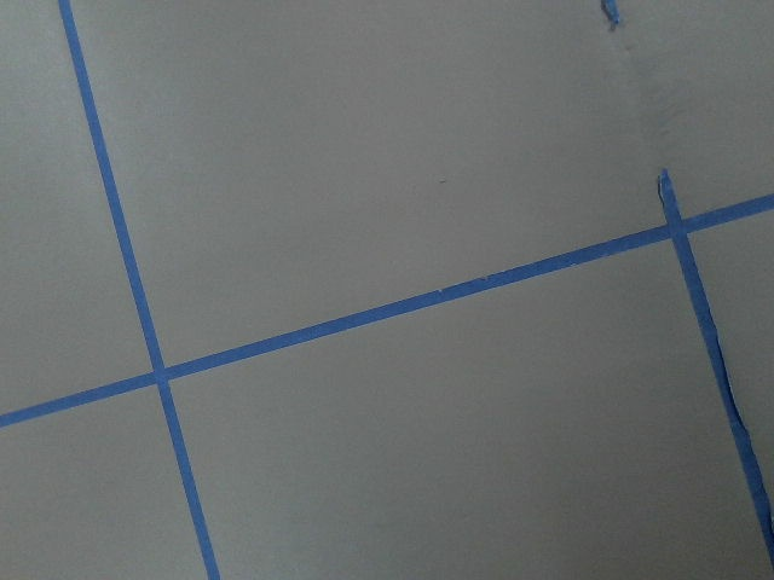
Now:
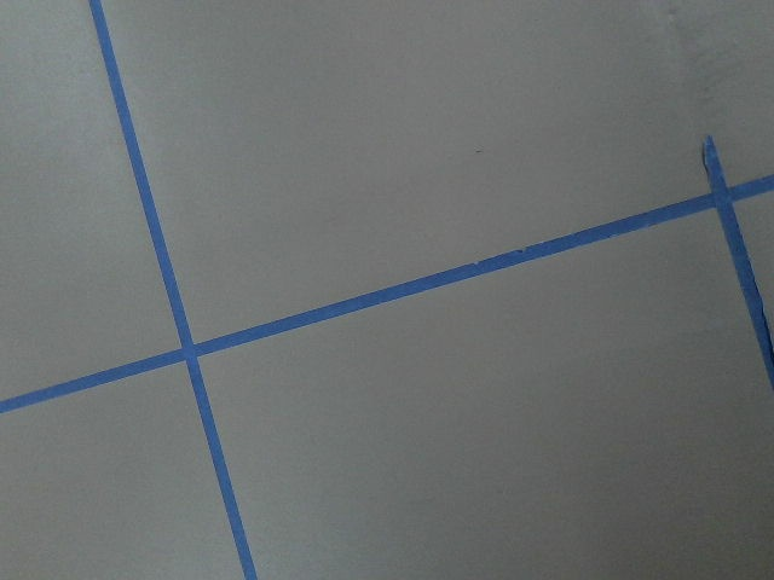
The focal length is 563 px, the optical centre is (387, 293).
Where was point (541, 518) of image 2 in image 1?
[503, 542]
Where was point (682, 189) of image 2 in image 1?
[639, 220]
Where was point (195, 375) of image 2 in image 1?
[166, 398]
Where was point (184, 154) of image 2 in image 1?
[157, 180]
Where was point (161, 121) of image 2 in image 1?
[134, 148]
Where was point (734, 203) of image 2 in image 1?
[689, 234]
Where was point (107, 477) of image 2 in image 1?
[78, 499]
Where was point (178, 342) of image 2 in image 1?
[149, 366]
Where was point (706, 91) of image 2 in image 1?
[662, 125]
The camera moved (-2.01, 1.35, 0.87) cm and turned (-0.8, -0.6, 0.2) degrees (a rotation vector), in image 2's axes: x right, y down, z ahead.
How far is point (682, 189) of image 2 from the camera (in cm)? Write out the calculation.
In image 1: (639, 220)
Lens distortion: small
Corrected for the turn = (639, 220) rotated by (0.8, 0.6, -0.2) degrees = (646, 211)
Disparity in x = 646 − 682 = -36 px
Pixels from centre = 646 − 387 = 259 px
Depth = (focal length × move right − pixels from centre × move ahead) / disparity = (563 × (-2.01) − 259 × 0.87) / (-36) = (-1131.63 − 225.33) / (-36) = -1356.96 / (-36) = 37.7 cm
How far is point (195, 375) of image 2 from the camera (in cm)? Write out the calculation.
In image 1: (166, 398)
Lens distortion: small
Corrected for the turn = (166, 398) rotated by (0.8, 0.6, -0.2) degrees = (174, 390)
Disparity in x = 174 − 195 = -21 px
Pixels from centre = 174 − 387 = -213 px
Depth = (focal length × move right − pixels from centre × move ahead) / disparity = (563 × (-2.01) − (-213) × 0.87) / (-21) = (-1131.63 − (-185.31)) / (-21) = -946.32 / (-21) = 45.1 cm
